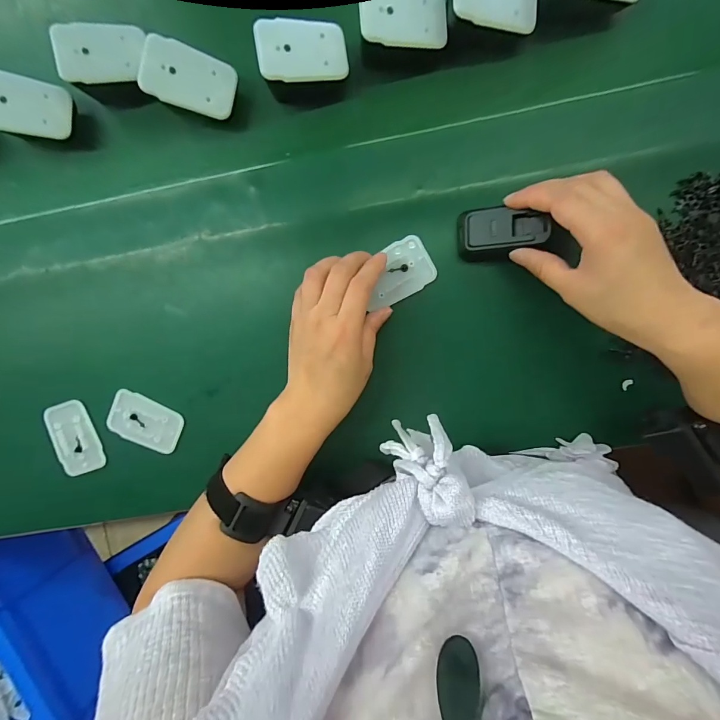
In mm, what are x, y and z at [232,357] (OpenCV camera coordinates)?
(-119, -3, 344)

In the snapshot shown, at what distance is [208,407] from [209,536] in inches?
4.47

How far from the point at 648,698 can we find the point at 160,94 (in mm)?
444

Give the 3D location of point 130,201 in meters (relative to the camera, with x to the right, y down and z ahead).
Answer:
(-0.199, -0.138, 0.319)

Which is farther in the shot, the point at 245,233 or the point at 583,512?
the point at 245,233

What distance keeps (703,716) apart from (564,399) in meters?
0.226

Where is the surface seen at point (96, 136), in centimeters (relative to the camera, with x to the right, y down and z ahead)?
(-23.0, -19.5, 32.1)

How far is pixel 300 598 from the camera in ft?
0.608

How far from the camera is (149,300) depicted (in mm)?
332

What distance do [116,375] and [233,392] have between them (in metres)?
0.110

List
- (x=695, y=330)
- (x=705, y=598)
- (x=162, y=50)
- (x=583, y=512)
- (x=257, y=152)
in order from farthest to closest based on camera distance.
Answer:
(x=257, y=152)
(x=162, y=50)
(x=695, y=330)
(x=583, y=512)
(x=705, y=598)

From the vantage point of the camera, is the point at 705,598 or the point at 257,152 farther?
the point at 257,152

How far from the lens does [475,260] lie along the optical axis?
0.315 metres

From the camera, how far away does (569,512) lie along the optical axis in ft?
0.605

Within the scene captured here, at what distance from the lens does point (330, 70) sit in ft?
0.943

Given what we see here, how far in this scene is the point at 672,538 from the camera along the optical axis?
174 millimetres

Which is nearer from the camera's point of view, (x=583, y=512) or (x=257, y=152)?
(x=583, y=512)

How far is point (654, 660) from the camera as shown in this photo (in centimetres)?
14.1

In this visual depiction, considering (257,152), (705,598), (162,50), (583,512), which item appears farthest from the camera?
(257,152)

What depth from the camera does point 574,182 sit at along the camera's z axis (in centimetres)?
25.7

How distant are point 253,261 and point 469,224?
0.188 meters

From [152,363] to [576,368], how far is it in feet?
1.257

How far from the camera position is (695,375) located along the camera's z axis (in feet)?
0.792
